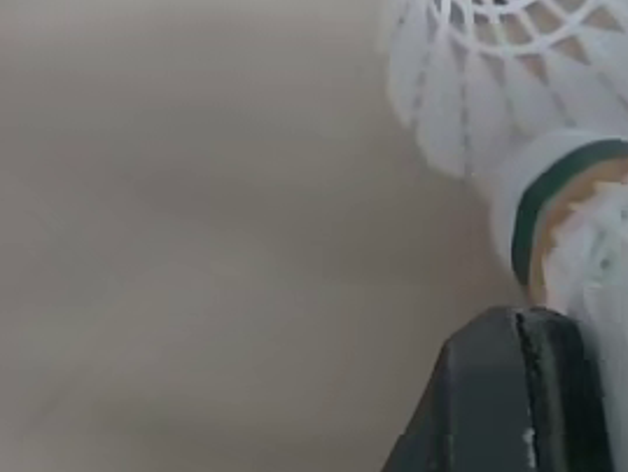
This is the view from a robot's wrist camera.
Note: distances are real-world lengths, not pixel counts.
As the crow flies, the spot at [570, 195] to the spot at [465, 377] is 4 centimeters.
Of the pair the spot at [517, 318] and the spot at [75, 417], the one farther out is the spot at [75, 417].
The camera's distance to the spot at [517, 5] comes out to 15 centimeters.
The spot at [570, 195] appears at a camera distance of 10 centimeters.
